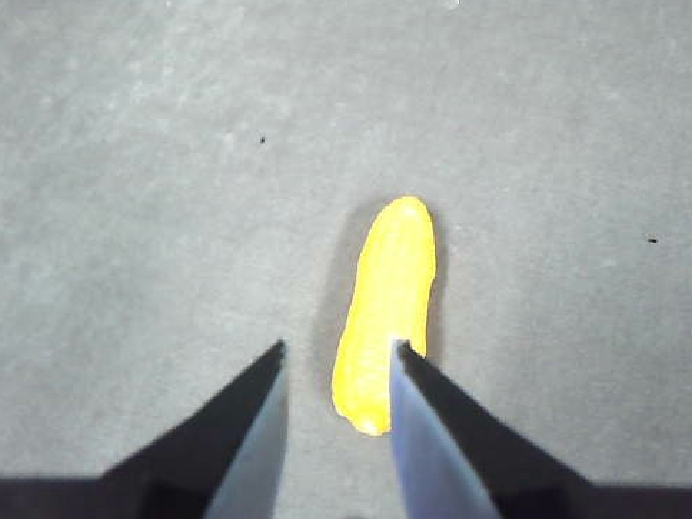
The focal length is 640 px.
distance camera the point at x=598, y=178 approximately 40.2cm
How far does the camera sit from the point at x=70, y=293? approximately 37.4cm
I'm wondering how far the point at x=551, y=473 is from the point at x=140, y=130. approximately 39.4cm
Now find how far the point at x=598, y=178 is from the point at x=656, y=282. approximately 7.4cm
Camera distance of the point at x=147, y=86? approximately 44.1cm
